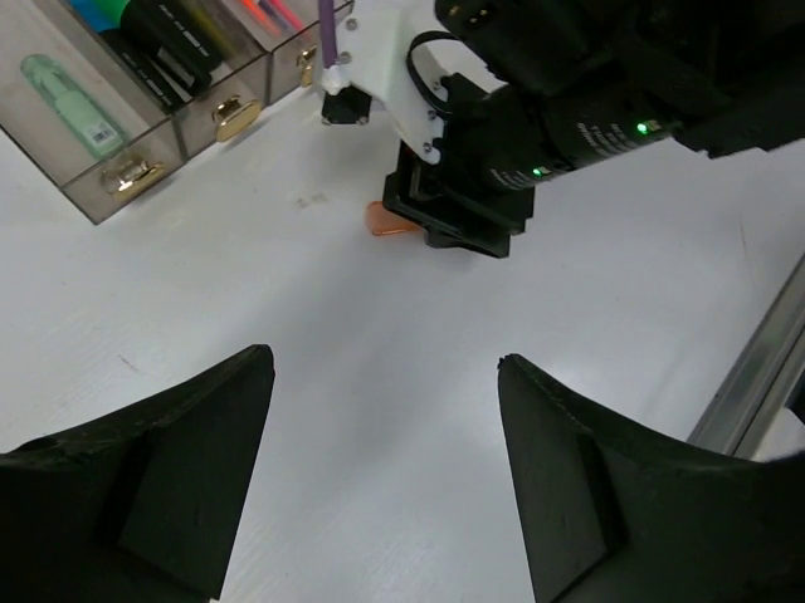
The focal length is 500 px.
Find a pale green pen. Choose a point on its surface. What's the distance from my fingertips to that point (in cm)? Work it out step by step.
Where the fingertips would meet: at (382, 361), depth ≈ 14.9 cm
Pale green pen: at (76, 106), depth ≈ 33.8 cm
Forward = object depth - fingertip depth = 33.8 - 14.9 = 18.9 cm
Right of the fingertips ≈ -22.0 cm
Down from the fingertips ≈ -15.5 cm
Straight-line distance = √(forward² + right² + down²) = √(18.9² + (-22.0)² + (-15.5)²) = 32.9 cm
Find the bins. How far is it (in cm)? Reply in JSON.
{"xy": [190, 126], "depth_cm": 32.9}
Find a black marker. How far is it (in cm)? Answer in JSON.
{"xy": [170, 52], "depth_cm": 35.6}
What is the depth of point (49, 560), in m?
0.062
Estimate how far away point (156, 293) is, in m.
0.345
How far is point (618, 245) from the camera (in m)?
0.469
